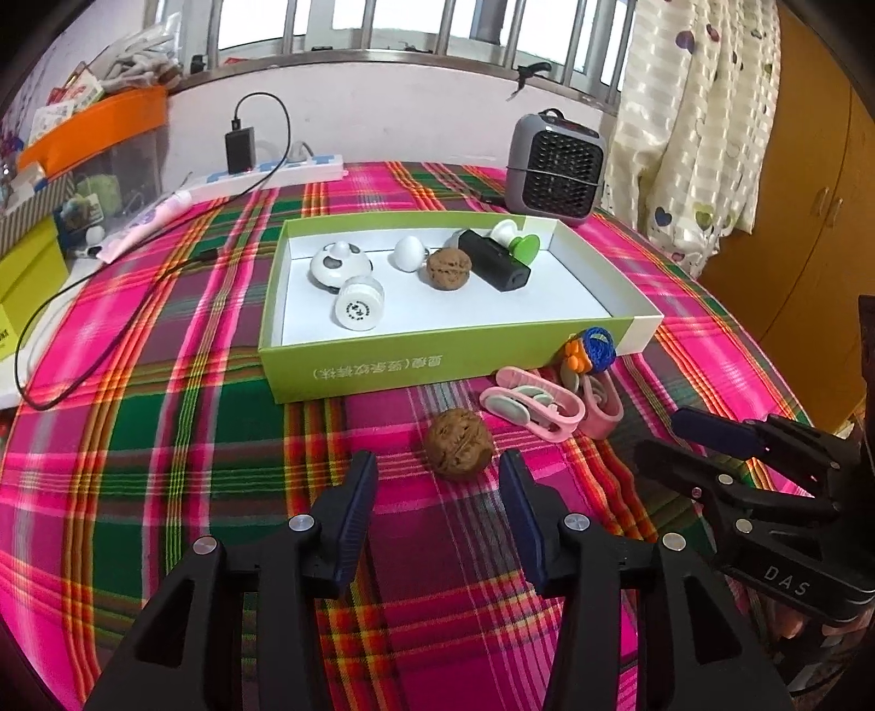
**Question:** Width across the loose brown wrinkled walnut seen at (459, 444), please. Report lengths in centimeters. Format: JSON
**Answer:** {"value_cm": 2.7}

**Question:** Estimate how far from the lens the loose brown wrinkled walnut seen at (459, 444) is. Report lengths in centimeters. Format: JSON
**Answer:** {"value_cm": 12.7}

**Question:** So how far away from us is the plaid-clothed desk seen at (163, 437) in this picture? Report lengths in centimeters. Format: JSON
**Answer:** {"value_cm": 12.7}

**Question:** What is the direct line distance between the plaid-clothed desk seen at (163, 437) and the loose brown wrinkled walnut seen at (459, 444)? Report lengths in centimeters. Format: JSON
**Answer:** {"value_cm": 14.7}

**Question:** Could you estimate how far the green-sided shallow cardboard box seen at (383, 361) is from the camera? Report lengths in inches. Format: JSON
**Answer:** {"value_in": 5.8}

